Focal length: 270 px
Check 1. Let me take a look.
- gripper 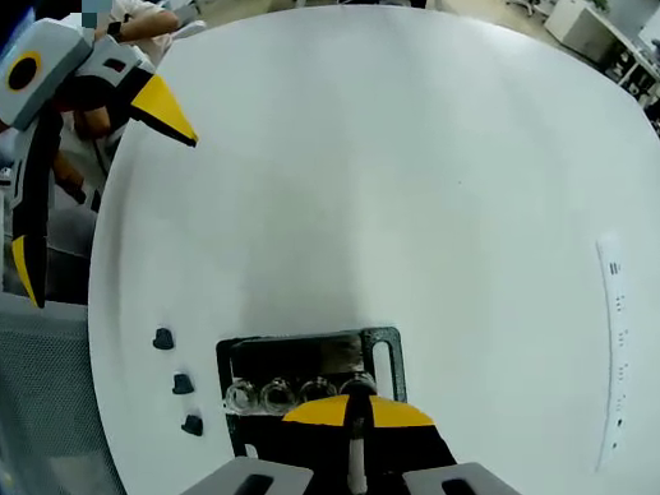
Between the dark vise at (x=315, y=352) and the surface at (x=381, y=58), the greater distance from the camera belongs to the surface at (x=381, y=58).
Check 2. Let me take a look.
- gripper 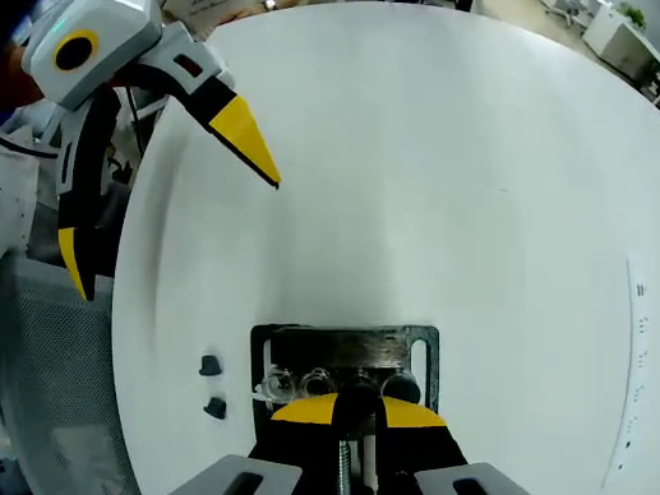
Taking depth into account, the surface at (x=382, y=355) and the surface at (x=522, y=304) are 13.2 centimeters apart.
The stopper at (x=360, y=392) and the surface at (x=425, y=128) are 22.6 centimeters apart.
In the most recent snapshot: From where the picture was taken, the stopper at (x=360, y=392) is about 11.4 centimeters away.
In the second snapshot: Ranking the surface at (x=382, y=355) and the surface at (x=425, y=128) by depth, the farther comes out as the surface at (x=425, y=128).
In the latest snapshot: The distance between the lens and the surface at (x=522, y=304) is 17.4 centimeters.
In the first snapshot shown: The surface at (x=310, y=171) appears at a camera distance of 22.5 centimeters.
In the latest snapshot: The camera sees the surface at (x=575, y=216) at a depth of 18.5 centimeters.
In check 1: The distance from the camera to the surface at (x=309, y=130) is 23.9 centimeters.
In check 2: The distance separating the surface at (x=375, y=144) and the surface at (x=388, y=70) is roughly 11.6 centimeters.
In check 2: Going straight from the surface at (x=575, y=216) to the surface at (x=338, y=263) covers 23.9 centimeters.
